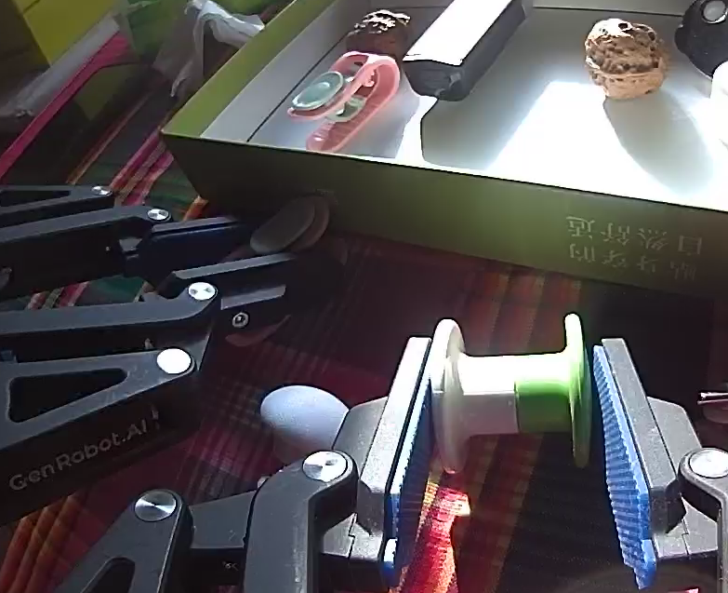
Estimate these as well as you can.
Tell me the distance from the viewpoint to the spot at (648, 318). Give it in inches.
about 5.2 in
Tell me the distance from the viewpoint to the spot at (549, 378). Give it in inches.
about 4.3 in
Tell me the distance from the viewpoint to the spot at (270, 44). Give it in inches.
about 9.0 in
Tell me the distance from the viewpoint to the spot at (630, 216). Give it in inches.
about 4.5 in
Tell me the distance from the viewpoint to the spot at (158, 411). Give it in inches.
about 4.4 in
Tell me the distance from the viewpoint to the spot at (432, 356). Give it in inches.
about 4.5 in
